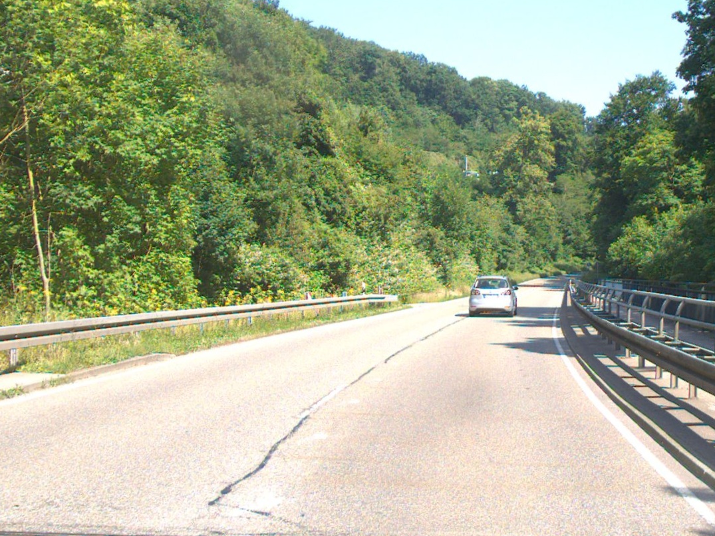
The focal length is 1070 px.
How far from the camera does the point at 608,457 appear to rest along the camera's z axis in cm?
929

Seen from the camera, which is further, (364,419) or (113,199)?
(113,199)

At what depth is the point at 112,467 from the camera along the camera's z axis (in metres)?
8.66

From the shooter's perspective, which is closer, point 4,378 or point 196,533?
point 196,533

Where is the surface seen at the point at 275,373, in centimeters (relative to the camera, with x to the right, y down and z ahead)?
(-126, 154, 1652)

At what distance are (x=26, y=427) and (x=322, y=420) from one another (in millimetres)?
2908

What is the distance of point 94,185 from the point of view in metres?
29.1

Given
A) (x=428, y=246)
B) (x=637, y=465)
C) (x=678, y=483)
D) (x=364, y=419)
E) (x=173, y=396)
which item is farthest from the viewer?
(x=428, y=246)

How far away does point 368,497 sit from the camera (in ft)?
24.8

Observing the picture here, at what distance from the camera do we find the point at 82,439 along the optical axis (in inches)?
389

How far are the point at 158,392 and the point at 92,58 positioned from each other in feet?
40.7

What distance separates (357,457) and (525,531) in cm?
293

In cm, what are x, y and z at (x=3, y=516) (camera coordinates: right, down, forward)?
(-221, 149, 692)

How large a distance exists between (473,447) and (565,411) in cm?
297

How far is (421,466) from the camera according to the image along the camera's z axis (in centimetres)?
874

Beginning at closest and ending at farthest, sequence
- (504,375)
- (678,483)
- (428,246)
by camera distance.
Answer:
(678,483), (504,375), (428,246)

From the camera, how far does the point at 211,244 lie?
134 feet

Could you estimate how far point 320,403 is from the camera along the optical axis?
12754 millimetres

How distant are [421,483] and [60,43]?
17.4m

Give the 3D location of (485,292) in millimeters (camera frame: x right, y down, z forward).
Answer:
(4806, 859, 40137)

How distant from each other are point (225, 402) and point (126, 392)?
167 centimetres

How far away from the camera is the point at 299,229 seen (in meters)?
50.0
